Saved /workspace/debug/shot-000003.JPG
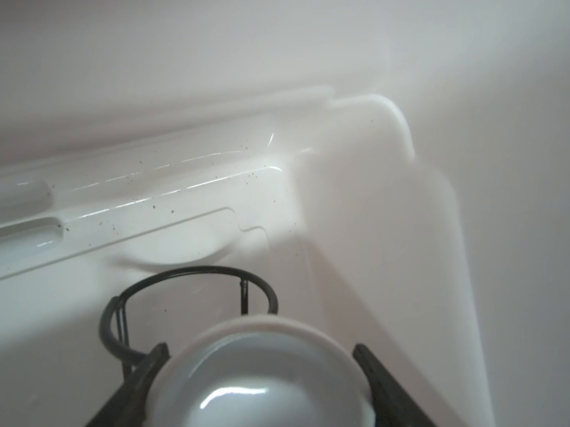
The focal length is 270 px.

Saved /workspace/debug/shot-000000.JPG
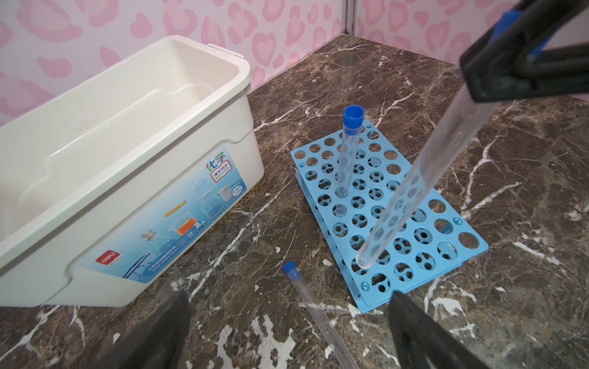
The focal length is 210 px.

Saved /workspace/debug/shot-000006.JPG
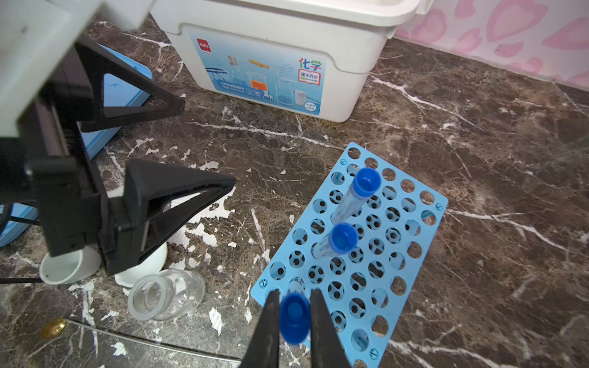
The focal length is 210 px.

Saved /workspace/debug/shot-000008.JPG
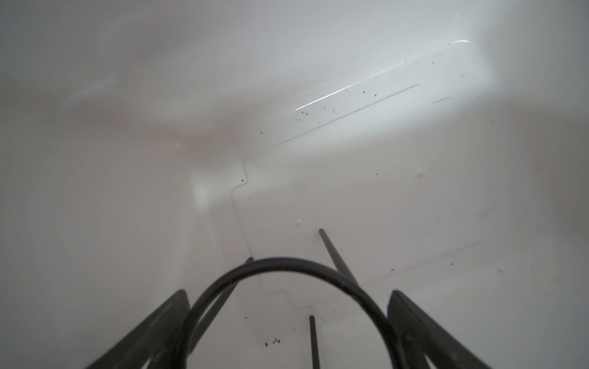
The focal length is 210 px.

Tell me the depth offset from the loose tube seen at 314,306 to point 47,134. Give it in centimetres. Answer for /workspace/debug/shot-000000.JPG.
4.7 cm
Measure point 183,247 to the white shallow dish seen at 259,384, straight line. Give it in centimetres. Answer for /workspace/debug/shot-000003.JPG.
11.9 cm
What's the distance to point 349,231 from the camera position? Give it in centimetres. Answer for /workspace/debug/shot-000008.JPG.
18.5 cm
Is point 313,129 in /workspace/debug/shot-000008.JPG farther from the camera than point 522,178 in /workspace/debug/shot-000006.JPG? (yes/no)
no
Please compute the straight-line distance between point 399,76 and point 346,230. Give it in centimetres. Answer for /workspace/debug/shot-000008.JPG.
13.4 cm
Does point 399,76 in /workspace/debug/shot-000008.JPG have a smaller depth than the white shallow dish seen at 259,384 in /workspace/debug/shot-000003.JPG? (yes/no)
no
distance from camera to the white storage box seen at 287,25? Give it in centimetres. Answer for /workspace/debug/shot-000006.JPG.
21.2 cm
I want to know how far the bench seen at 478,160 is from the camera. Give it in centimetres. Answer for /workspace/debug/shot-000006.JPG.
31.6 cm
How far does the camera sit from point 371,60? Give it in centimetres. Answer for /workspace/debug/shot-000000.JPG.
49.9 cm
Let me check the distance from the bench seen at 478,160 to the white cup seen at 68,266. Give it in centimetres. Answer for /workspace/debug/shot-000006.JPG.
56.6 cm
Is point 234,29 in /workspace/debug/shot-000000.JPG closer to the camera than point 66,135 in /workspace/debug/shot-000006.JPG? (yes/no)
no
